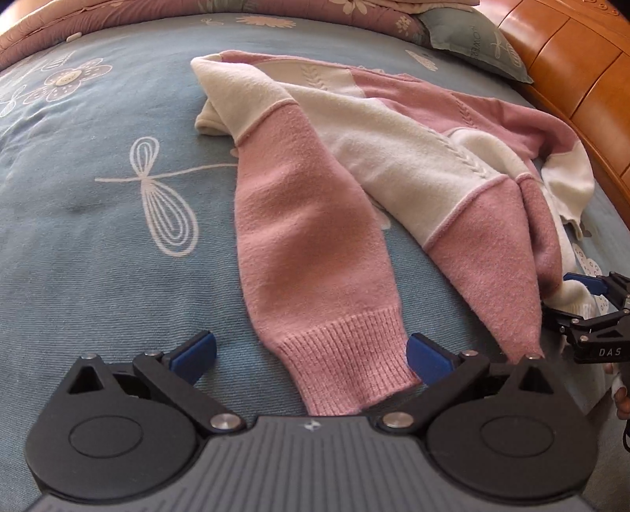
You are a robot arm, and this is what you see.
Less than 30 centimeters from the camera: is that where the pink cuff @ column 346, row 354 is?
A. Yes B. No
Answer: A
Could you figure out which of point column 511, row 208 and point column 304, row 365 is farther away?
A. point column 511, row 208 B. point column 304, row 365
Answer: A
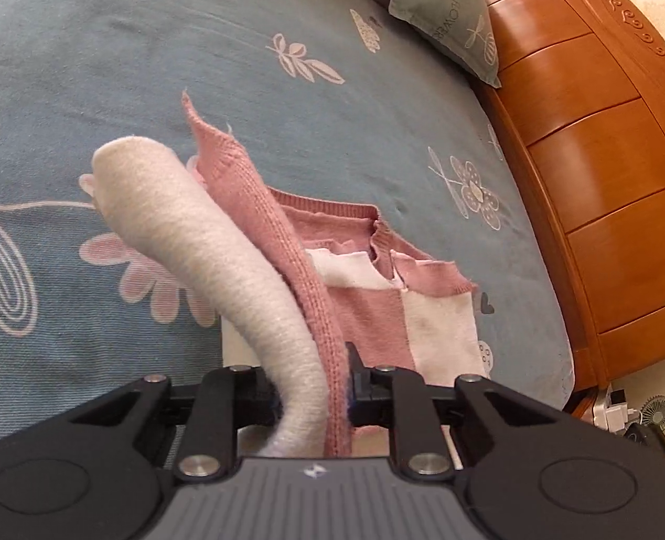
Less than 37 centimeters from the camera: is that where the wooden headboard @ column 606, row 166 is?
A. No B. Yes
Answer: A
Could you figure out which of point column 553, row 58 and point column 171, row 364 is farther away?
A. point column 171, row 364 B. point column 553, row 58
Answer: B
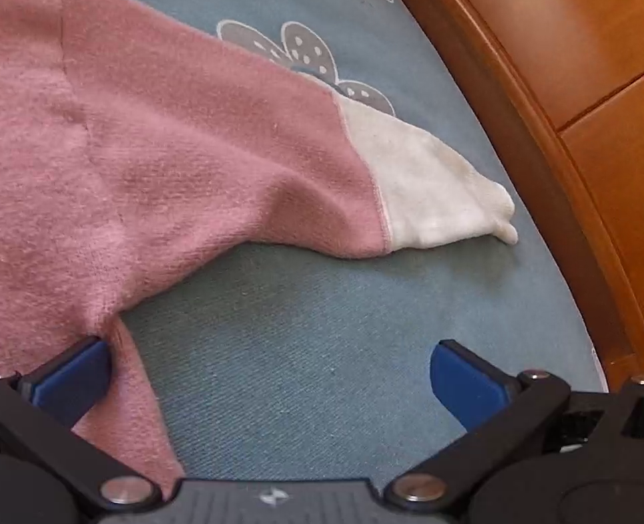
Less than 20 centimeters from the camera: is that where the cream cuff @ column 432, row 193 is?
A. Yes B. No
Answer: B
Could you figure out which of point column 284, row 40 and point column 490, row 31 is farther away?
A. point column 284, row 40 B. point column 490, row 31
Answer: B
